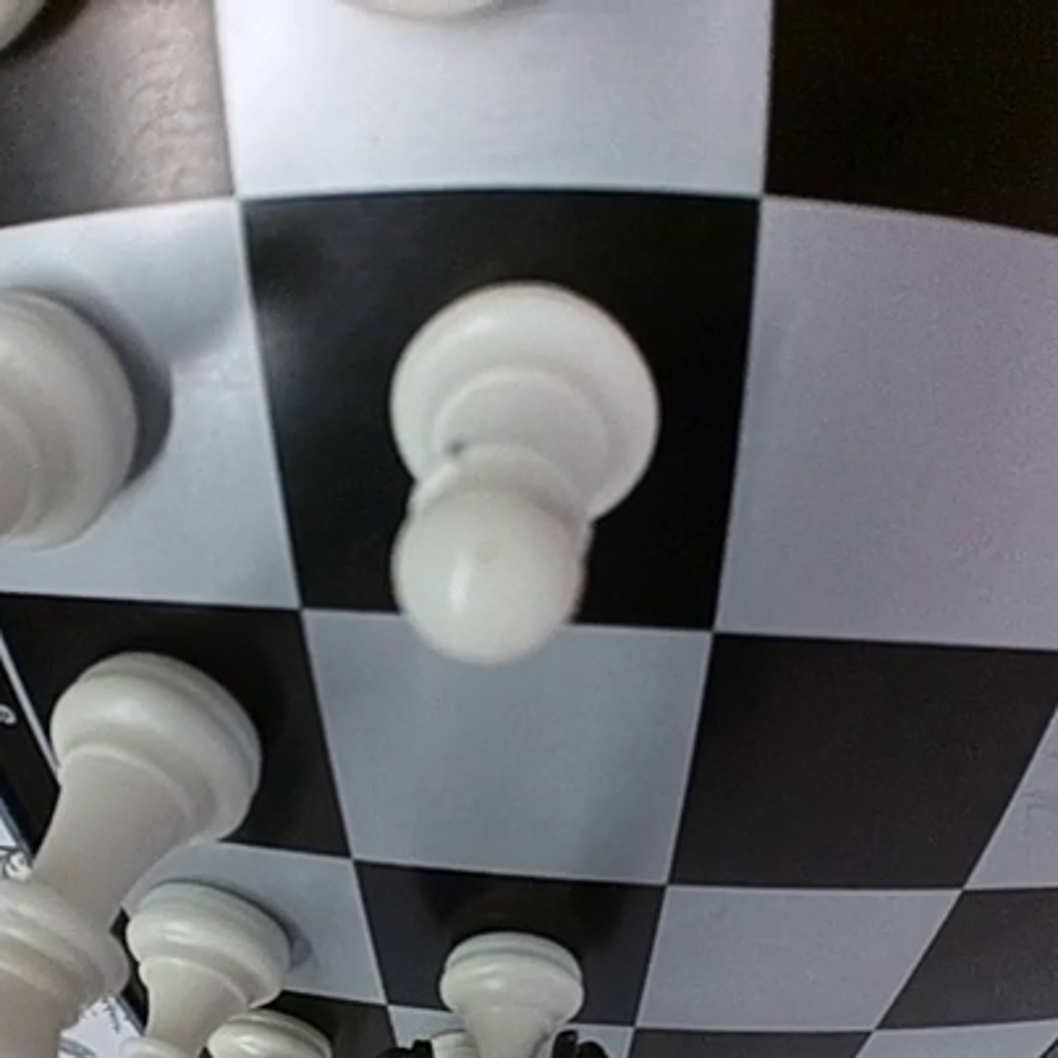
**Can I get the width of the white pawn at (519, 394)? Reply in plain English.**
A grasp on the white pawn at (519, 394) requires a jaw opening of about 1.4 centimetres.

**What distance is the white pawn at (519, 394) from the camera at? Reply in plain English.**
Along the camera's viewing axis, the white pawn at (519, 394) is 4.8 centimetres out.

